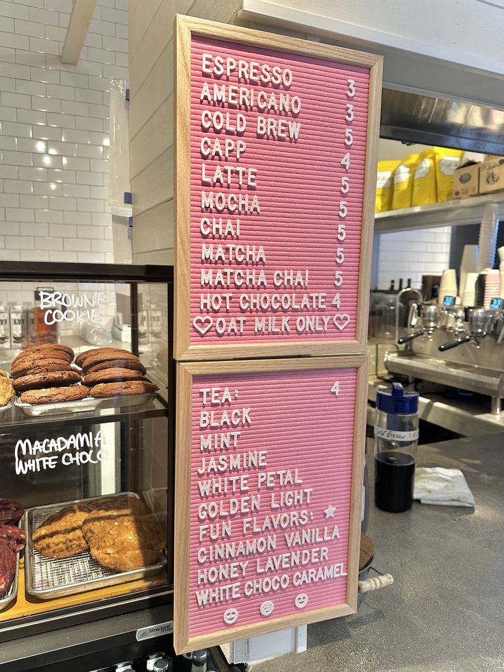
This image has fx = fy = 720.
Depth of the metal baking tray at (72, 566) from the viewer (mm)? -> 1155
Camera distance of the chocolate chip cookie at (55, 394) (mm)? -> 1120
How far is the baked pastry at (124, 536) from me, looking through this camera (mm)? -> 1186
what is distance of the pink letter board menu at (271, 192) to the camera
In mm, please. -> 1053
Measure the baked pastry at (124, 536) to the chocolate chip cookie at (55, 394), straight line. In mm, please. -> 266
